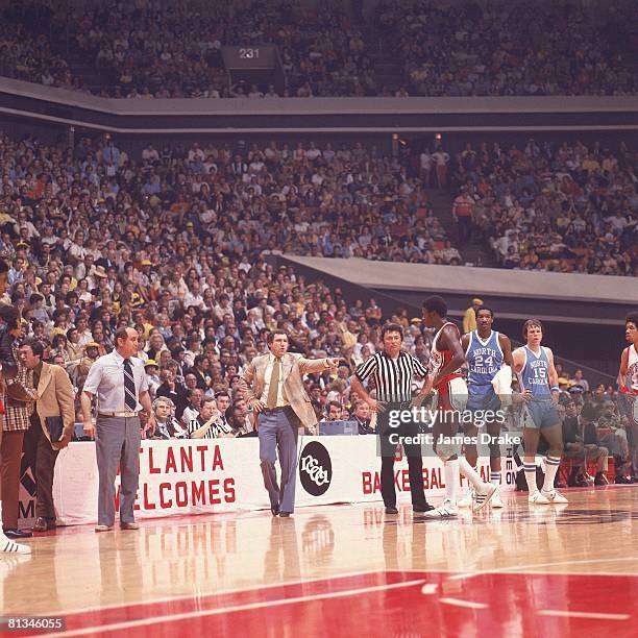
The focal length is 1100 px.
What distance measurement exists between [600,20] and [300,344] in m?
20.8

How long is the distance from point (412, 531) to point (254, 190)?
69.3ft

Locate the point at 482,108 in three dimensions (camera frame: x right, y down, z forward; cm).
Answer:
(507, -653, 3431)

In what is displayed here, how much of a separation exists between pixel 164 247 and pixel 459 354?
550 inches

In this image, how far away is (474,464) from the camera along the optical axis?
12.3m

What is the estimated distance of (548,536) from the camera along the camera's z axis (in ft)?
30.6

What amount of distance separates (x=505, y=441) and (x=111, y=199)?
15674 mm

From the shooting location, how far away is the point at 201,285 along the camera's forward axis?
23.2 m

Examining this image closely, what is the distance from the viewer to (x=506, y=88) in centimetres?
3466

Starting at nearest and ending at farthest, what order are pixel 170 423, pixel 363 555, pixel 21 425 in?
pixel 363 555 → pixel 21 425 → pixel 170 423

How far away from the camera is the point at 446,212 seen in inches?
1300

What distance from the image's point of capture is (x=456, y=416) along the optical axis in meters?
11.7

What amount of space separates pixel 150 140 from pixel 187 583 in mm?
27516

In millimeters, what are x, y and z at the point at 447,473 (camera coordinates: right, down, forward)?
(1395, 1677, 11953)

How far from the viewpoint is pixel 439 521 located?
1104 centimetres

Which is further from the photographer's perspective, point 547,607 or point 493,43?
point 493,43

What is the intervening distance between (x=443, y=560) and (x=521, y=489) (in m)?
9.95

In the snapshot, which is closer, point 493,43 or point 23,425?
point 23,425

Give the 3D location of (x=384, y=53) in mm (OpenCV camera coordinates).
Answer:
(2098, -8545, 35531)

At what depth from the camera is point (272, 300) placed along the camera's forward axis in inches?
933

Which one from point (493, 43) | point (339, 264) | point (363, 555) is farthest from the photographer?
point (493, 43)

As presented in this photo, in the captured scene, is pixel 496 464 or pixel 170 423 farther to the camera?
pixel 170 423

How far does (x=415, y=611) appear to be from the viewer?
5.67 metres
